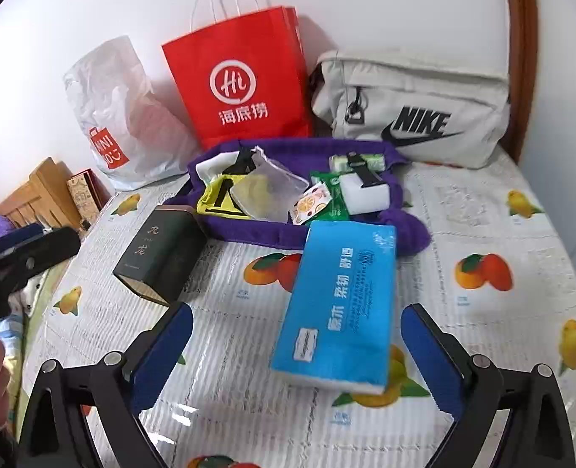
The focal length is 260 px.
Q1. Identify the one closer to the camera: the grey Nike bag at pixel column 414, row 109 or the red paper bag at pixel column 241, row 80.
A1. The grey Nike bag.

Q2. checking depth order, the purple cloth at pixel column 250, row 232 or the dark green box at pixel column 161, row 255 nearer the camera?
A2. The dark green box.

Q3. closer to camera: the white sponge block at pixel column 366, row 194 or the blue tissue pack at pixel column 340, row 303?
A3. The blue tissue pack.

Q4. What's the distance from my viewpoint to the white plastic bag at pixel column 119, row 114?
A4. 14.3 in.

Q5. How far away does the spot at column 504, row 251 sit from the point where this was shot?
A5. 9.6 in.

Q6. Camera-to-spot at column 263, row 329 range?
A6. 10.2 in.

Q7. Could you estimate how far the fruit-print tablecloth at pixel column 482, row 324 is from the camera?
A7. 7.8 in.

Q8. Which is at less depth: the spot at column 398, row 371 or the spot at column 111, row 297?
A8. The spot at column 398, row 371.

